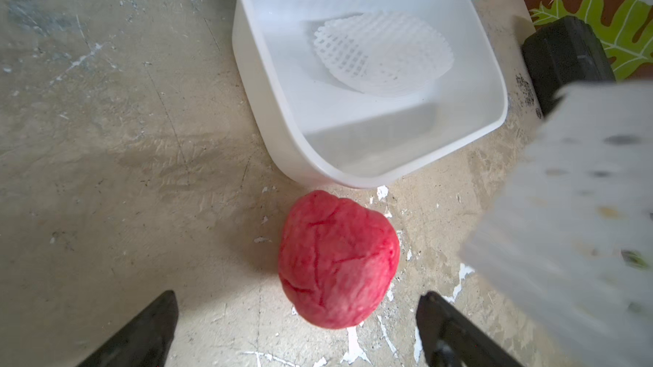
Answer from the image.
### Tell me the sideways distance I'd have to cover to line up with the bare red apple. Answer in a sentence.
My estimate is 0.7 inches to the right.

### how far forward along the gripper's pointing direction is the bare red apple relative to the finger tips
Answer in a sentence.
It's 1.1 inches.

